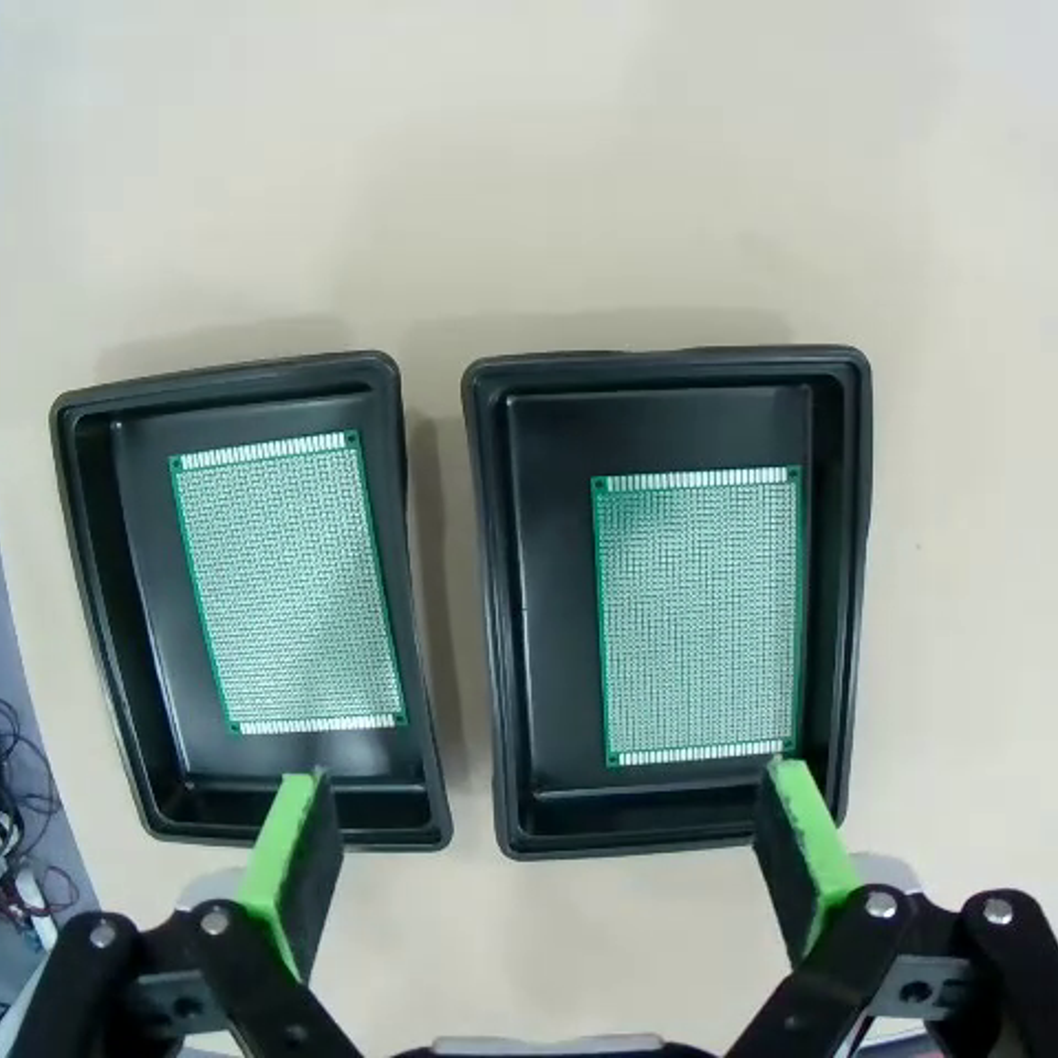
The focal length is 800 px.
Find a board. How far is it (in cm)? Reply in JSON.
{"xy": [699, 613], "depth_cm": 30.3}
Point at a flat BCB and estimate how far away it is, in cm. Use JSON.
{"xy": [287, 585], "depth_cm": 29.9}
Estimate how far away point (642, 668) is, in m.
0.31
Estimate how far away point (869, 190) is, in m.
0.27
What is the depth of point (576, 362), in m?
0.25
